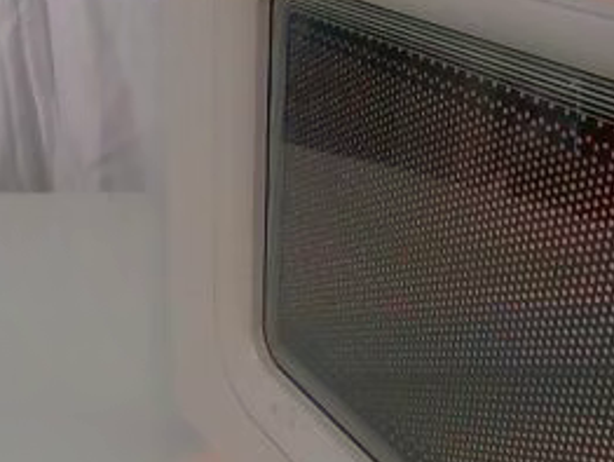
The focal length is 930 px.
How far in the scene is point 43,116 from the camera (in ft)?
2.247

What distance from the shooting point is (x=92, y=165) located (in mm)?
706

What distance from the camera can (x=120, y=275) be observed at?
1.734ft

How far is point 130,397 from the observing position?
42.2 centimetres

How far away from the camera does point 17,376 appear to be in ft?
1.432

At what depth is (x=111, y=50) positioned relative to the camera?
67.2cm

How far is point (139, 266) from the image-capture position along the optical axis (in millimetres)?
539

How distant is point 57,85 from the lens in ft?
2.223

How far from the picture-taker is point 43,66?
2.200 ft
